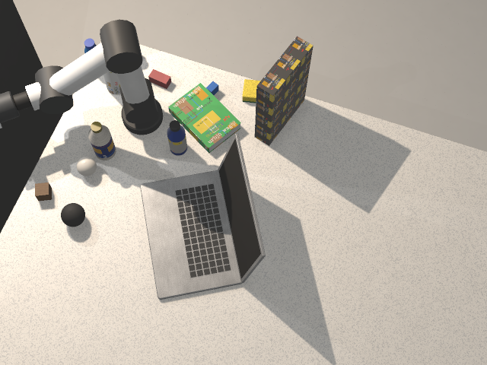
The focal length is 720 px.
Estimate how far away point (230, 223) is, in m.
2.007
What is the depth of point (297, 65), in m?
1.912
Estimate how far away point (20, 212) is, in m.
2.049
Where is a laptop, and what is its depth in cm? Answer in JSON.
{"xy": [203, 228], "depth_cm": 201.9}
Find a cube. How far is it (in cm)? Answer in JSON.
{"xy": [43, 192], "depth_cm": 203.4}
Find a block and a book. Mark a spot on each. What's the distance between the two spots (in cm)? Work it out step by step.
Block: at (160, 79), depth: about 219.5 cm
Book: at (205, 117), depth: about 213.8 cm
Difference across the image: about 18.5 cm
Depth difference = 219.5 - 213.8 = 5.7 cm
Straight-line distance = sqrt(difference across the image^2 + depth difference^2) = sqrt(18.5^2 + 5.7^2) = 19.4 cm
